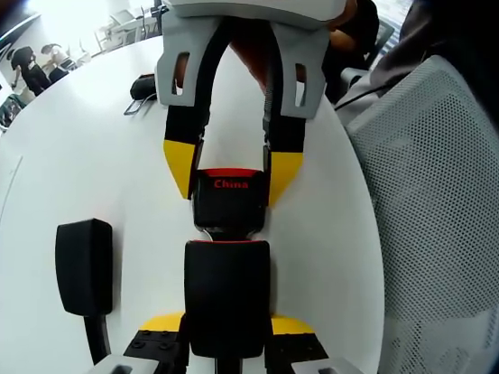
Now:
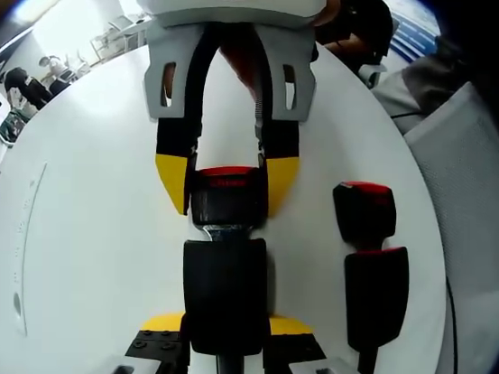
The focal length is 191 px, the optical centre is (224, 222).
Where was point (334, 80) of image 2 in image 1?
hidden
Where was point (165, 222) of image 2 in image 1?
[72, 209]
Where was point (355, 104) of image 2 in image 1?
hidden
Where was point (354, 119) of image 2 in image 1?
hidden
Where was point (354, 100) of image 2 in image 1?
hidden
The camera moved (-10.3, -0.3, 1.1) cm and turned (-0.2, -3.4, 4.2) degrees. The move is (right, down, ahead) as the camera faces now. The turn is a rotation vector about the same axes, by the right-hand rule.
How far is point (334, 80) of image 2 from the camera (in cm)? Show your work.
Same point in image 1: hidden, so can't triangulate
Estimated depth ≈ 19.4 cm
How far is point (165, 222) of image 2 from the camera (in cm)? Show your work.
Same point in image 1: (72, 209)
Lens distortion: too large to triangulate
Estimated depth ≈ 15.3 cm
